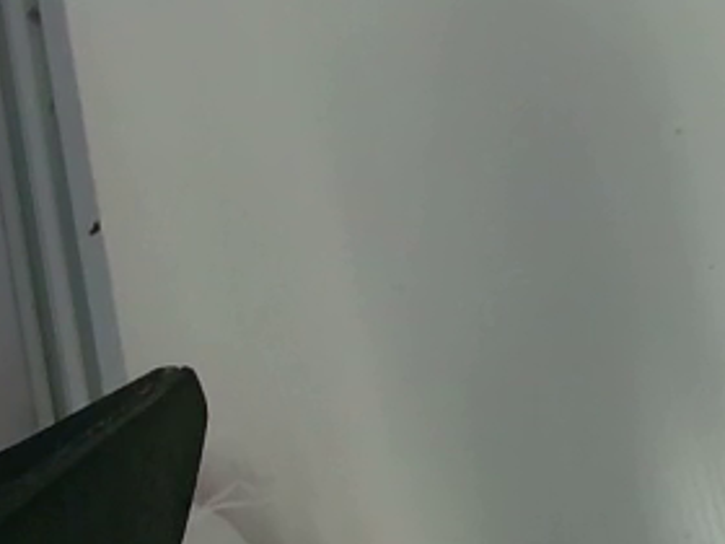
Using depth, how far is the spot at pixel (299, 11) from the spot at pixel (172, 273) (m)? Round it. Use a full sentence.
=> The vector from the spot at pixel (299, 11) to the spot at pixel (172, 273) has a length of 0.13 meters.
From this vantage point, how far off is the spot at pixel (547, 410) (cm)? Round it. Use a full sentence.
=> From where the picture was taken, the spot at pixel (547, 410) is about 42 centimeters away.
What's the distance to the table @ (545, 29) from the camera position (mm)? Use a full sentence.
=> In this image, the depth of the table @ (545, 29) is roughly 435 millimeters.
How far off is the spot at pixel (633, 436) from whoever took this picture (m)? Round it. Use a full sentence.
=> The distance between the lens and the spot at pixel (633, 436) is 0.41 meters.
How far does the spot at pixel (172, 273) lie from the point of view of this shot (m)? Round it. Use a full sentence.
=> The camera sees the spot at pixel (172, 273) at a depth of 0.48 meters.
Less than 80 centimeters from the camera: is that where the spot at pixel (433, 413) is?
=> Yep.
